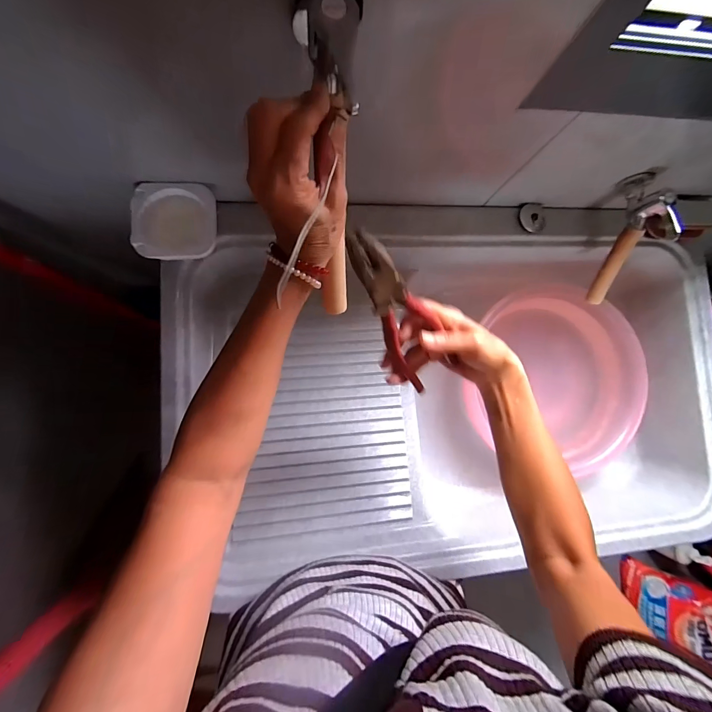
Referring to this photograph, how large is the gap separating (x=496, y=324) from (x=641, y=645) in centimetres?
59.2

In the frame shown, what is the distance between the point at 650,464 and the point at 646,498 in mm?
67

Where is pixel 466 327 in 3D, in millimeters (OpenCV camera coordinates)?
(112, -30, 343)

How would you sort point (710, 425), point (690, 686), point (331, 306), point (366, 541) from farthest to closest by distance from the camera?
point (710, 425), point (366, 541), point (331, 306), point (690, 686)

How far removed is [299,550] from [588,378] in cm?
62.4

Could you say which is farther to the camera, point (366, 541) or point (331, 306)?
point (366, 541)

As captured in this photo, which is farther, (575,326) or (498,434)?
(575,326)

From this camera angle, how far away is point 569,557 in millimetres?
321

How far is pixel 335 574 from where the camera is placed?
1.350 ft

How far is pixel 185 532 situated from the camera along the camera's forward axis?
24.6cm

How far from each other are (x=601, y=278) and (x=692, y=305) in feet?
0.675

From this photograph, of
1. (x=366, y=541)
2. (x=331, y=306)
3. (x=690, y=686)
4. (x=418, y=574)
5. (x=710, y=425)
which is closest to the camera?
(x=690, y=686)

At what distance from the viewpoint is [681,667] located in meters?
0.205

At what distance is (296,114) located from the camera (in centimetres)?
21.2

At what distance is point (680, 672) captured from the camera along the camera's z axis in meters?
0.199

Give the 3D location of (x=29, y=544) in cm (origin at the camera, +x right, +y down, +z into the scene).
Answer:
(-62.9, 36.1, 71.4)

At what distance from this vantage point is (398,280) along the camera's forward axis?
0.938ft

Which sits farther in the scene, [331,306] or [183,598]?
[331,306]

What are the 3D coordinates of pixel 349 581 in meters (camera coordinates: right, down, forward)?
(-0.006, 0.247, 0.399)

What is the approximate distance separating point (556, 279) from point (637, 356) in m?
0.208

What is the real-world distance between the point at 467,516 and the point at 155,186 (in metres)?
0.676

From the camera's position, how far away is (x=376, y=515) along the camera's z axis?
0.542 meters

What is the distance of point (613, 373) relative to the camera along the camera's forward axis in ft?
2.200
